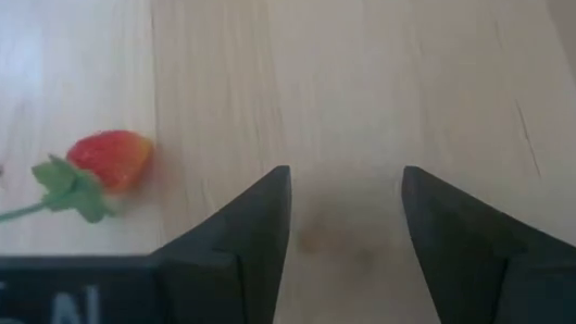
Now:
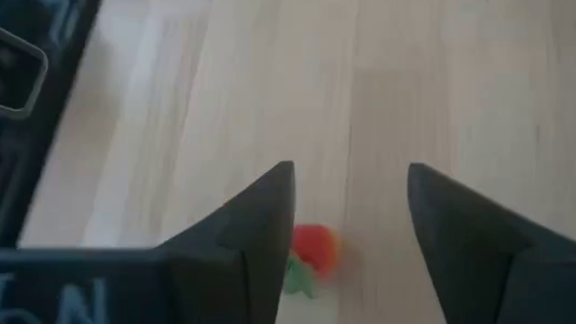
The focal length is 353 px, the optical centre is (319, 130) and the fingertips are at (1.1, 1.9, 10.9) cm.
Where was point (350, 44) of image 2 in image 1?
out of view
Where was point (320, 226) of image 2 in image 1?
[124, 134]
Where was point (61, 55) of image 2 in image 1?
out of view
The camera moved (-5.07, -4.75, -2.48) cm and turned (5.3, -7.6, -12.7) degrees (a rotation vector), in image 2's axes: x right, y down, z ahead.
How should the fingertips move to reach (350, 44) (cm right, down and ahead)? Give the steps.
Same point in image 1: out of view, so can't triangulate
Estimated depth: about 19.4 cm
Right of the camera = (x - centre x) * depth / focal length = (350 - 319) * 19.4 / 353 = 1.7 cm
Down from the camera = (y - centre y) * depth / focal length = (44 - 130) * 19.4 / 353 = -4.7 cm
Offset = (right, down, depth) - fingertips = (1.7, -4.7, 19.4) - (1.1, 1.9, 10.9) = (0.6, -6.6, 8.5) cm
Between the fingers? no
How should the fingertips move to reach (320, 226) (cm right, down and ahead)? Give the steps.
Same point in image 1: (124, 134)
Lens distortion: small
Corrected for the turn = (124, 134) rotated by (-5.3, 7.6, 12.7) degrees = (181, 130)
Parallax in x = 181 - 320 = -139 px
Pixels from centre = 181 - 319 = -138 px
Depth = (focal length * move right - pixels from centre * move ahead) / parallax = (353 * (-5.07) - (-138) * (-2.48)) / (-139) = (-1789.71 - 342.24) / (-139) = -2131.95 / (-139) = 15.3 cm
Right of the camera = (x - centre x) * depth / focal length = (320 - 319) * 15.3 / 353 = 0.0 cm
Down from the camera = (y - centre y) * depth / focal length = (226 - 130) * 15.3 / 353 = 4.2 cm
Offset = (right, down, depth) - fingertips = (0.0, 4.2, 15.3) - (1.1, 1.9, 10.9) = (-1.1, 2.3, 4.4) cm
Between the fingers? no
